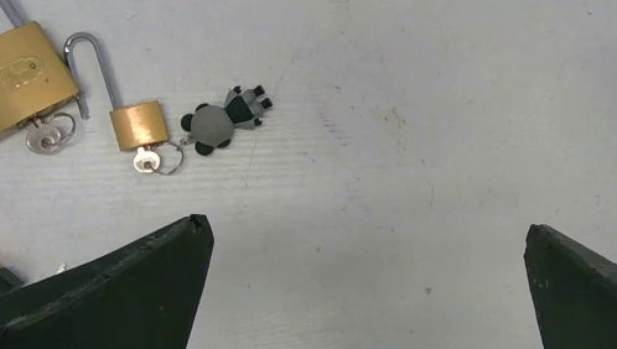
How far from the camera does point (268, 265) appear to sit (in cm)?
37.1

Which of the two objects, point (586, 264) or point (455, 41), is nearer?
point (586, 264)

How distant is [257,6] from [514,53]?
195mm

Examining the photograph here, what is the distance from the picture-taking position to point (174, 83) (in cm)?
36.8

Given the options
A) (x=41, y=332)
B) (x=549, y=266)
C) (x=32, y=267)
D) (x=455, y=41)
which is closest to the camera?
(x=41, y=332)

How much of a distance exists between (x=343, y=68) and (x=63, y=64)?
17.7 centimetres

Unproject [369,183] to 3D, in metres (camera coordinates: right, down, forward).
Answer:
(0.045, 0.007, 0.380)

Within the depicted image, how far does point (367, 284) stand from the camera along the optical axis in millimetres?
378

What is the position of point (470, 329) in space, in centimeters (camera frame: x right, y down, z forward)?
(12.0, 11.5, 38.4)

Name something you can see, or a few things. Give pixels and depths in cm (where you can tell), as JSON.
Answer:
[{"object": "grey keyring charm", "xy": [221, 118]}, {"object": "small padlock", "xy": [136, 124], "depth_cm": 35.3}, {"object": "key", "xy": [50, 134], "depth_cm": 35.1}]

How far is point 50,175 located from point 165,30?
117 millimetres

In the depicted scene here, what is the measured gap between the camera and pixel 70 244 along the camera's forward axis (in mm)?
359

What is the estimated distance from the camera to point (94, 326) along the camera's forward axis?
0.100 metres

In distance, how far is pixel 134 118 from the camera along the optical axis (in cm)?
35.3

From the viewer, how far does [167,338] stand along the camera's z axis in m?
0.130

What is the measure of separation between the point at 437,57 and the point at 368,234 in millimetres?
140

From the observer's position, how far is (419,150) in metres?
0.384

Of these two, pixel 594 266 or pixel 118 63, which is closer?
pixel 594 266
